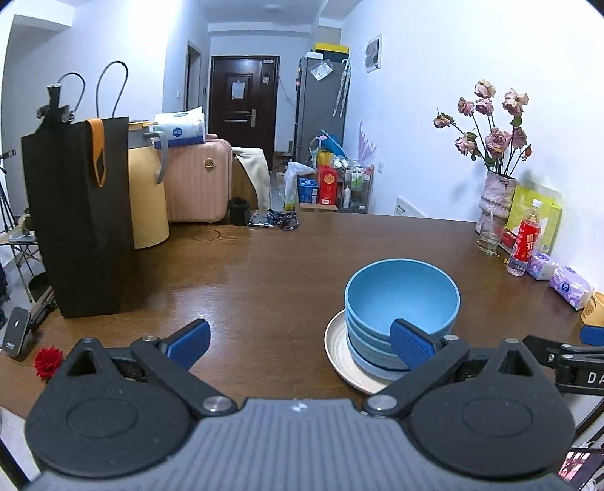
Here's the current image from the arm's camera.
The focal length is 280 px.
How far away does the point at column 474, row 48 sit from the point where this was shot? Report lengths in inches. About 34.2 inches
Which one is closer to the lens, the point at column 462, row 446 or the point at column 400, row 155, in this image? The point at column 462, row 446
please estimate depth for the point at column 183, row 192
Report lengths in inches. About 28.9 inches
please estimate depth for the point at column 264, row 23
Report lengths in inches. About 140.8 inches
